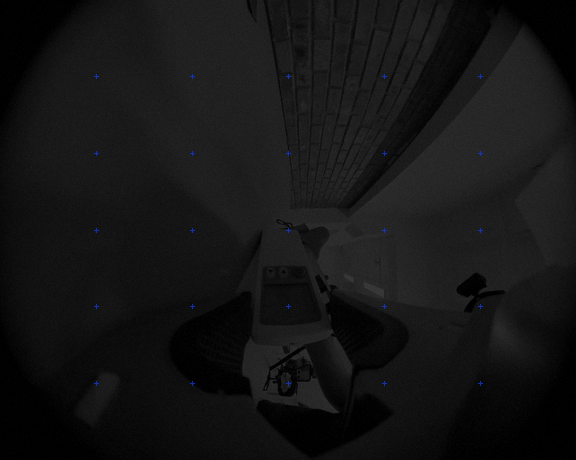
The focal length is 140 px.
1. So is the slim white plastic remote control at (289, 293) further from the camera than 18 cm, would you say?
No.
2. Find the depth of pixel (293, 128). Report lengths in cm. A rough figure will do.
Close to 55 cm.
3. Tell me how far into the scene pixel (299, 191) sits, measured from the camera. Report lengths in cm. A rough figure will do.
That's 119 cm.
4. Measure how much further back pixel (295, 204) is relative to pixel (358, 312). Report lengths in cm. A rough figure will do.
144 cm farther.
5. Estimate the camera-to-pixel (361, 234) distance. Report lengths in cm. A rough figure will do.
162 cm.
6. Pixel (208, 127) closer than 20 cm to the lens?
Yes.
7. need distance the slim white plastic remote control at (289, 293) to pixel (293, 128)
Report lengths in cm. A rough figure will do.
roughly 68 cm
